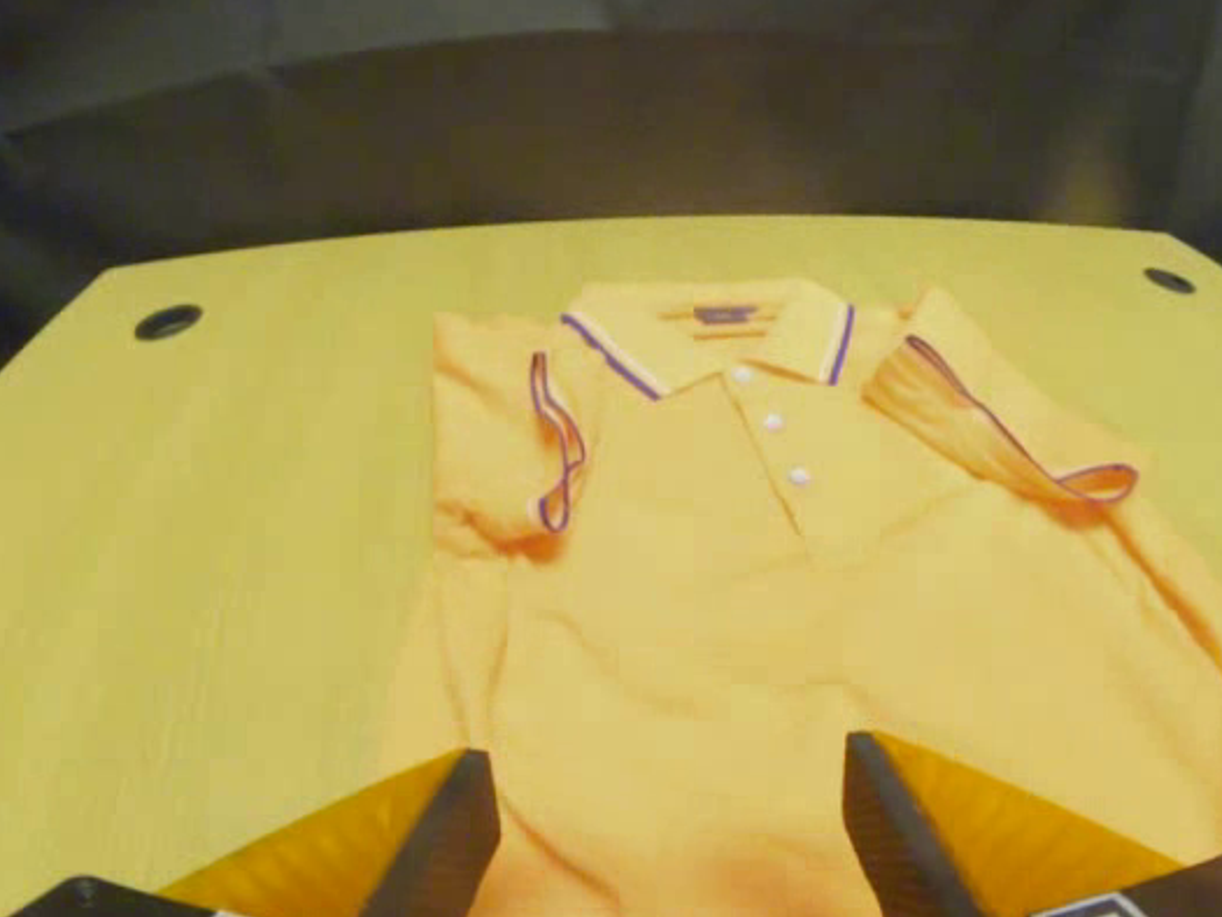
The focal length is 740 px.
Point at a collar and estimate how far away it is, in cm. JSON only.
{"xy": [641, 320], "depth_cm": 45.6}
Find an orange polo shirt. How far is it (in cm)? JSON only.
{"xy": [797, 541], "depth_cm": 30.3}
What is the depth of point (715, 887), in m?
0.177
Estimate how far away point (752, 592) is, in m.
0.279
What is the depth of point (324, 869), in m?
0.087
